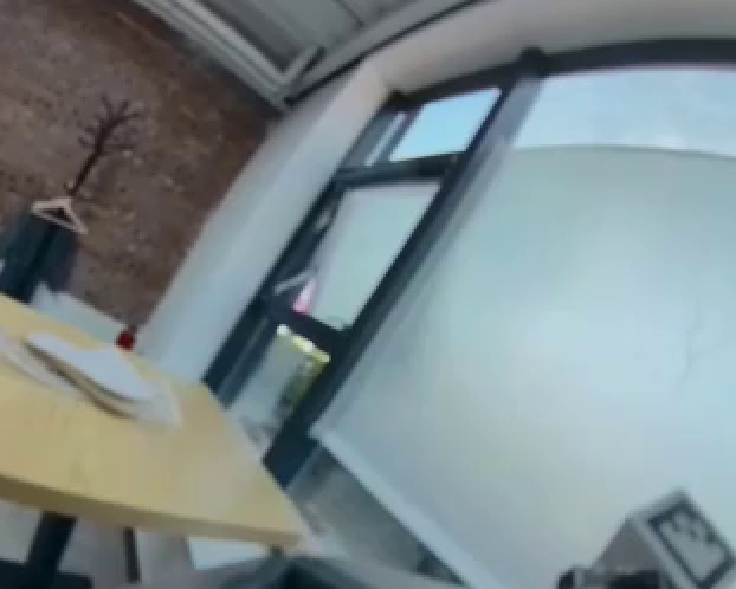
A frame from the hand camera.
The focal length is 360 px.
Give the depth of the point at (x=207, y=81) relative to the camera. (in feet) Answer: 8.3
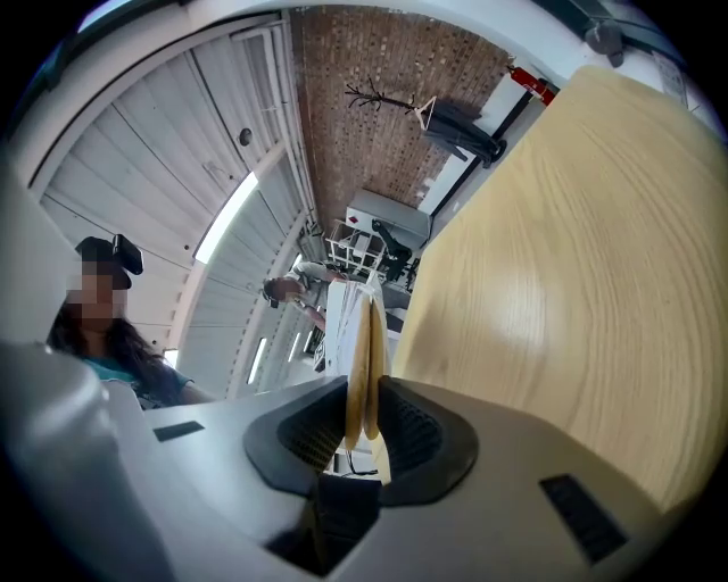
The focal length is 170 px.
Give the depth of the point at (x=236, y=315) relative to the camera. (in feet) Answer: 9.0
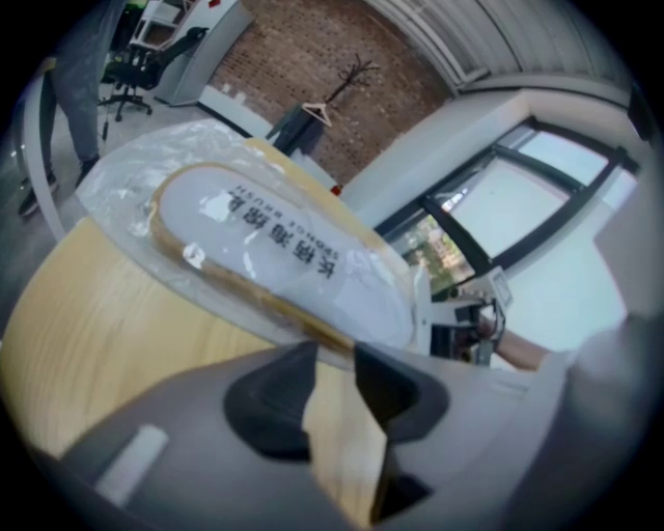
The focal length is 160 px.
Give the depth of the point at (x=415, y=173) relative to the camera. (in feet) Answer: 3.5
